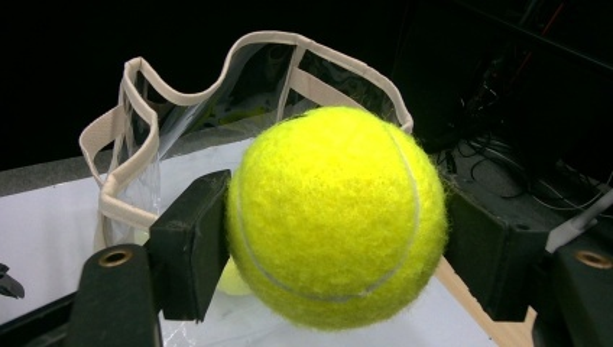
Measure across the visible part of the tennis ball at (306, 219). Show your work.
Actual size ≈ 5.1 cm
Edge pixels: (227, 219), (446, 219)
Size in pixels = 446 - 227 = 219 px
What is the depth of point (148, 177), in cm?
18.9
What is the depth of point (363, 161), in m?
0.061
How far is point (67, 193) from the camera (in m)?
0.390
